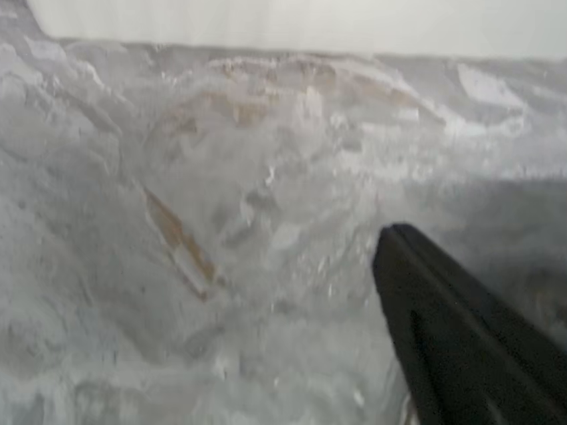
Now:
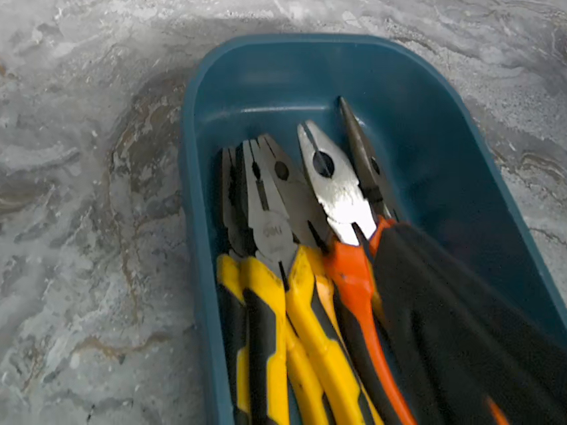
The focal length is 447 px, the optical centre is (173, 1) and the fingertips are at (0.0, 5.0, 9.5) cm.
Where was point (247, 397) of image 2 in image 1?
out of view
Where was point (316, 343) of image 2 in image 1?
out of view
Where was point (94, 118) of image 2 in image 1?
[352, 367]
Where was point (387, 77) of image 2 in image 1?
out of view
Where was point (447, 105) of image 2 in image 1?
out of view
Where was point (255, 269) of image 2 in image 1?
out of view
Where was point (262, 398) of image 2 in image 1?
out of view
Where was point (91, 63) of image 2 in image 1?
[330, 261]
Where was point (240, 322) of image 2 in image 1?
out of view
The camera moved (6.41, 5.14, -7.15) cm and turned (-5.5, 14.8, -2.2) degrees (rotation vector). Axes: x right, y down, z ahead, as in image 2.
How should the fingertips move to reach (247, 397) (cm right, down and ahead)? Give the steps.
Match in image 1: out of view, so can't triangulate
Depth ≈ 18.9 cm
Right of the camera ≈ 3.2 cm
Down from the camera ≈ 15.7 cm
From the fingertips = (right, down, depth) - fingertips = (3.2, 15.7, 18.9) - (0.0, 5.0, 9.5) = (3.2, 10.7, 9.4) cm
Between the fingers? no
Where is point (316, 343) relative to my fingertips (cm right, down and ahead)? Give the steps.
Match in image 1: out of view, so can't triangulate
Depth ≈ 19.9 cm
Right of the camera ≈ 6.4 cm
Down from the camera ≈ 14.3 cm
From the fingertips = (right, down, depth) - fingertips = (6.4, 14.3, 19.9) - (0.0, 5.0, 9.5) = (6.4, 9.3, 10.4) cm
Between the fingers? no
